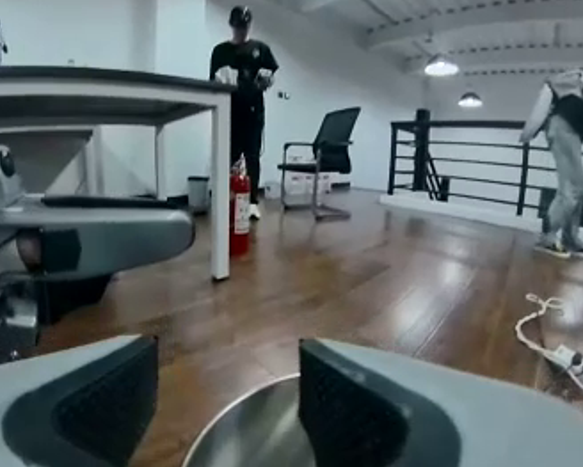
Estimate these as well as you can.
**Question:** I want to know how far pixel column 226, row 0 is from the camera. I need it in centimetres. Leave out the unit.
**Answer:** 234.7

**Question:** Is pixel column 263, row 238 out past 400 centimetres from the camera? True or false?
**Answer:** False.

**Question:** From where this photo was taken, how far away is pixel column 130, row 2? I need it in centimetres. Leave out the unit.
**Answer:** 167.5

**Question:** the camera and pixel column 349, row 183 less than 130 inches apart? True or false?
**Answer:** False.

